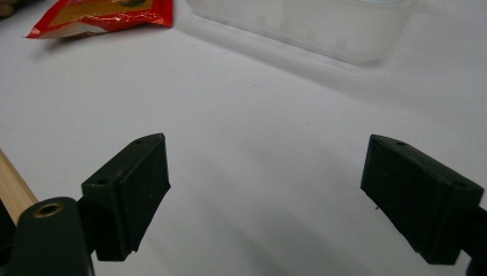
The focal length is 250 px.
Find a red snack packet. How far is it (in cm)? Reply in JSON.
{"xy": [76, 17], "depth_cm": 26.5}
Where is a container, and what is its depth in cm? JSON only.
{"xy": [349, 30], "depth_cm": 17.2}
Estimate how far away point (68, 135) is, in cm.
19.1
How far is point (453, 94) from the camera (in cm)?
16.5
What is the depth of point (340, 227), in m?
0.126
